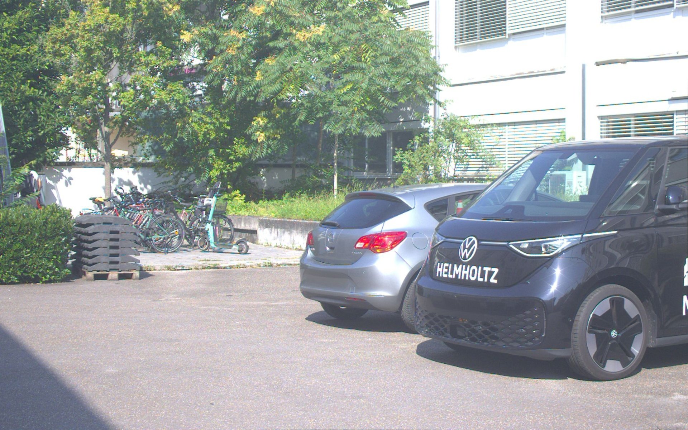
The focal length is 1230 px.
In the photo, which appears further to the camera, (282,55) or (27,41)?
(27,41)

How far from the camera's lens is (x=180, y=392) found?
8794 mm

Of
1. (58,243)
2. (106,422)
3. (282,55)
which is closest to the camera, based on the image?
(106,422)

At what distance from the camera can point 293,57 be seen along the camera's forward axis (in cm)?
2623

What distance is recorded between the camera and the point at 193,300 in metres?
16.1

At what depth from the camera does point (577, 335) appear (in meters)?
9.04

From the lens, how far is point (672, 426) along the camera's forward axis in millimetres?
8013

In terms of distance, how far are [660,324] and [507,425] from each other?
2.33 metres

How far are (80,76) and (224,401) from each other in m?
18.7

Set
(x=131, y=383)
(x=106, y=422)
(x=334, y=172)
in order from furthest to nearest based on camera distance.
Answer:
(x=334, y=172) → (x=131, y=383) → (x=106, y=422)

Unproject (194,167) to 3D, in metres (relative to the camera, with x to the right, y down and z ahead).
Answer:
(-3.57, -1.05, 29.73)

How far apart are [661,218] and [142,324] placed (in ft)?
19.3

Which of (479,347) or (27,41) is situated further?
(27,41)

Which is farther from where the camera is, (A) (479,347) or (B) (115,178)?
(B) (115,178)

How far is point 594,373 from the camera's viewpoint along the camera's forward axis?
30.0 ft

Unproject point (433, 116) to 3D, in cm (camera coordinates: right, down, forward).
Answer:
(197, -199, 2626)

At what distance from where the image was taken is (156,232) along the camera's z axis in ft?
75.0

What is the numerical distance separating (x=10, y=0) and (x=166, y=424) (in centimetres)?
2478

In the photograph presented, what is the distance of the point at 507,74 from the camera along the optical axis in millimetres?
27712

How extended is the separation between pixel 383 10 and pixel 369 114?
4.68 metres

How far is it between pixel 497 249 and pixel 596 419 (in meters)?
1.89

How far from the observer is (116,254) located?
60.6 ft

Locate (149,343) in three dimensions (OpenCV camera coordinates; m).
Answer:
(-1.77, 1.22, 11.31)
